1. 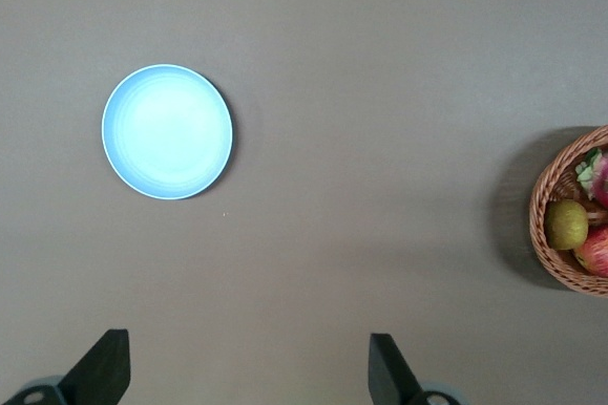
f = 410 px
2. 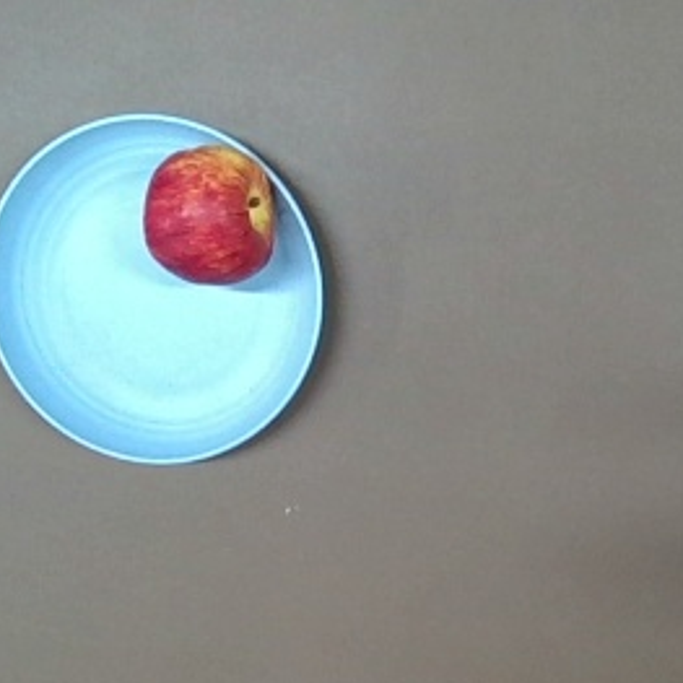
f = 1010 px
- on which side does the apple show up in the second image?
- left
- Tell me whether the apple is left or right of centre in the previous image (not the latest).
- right
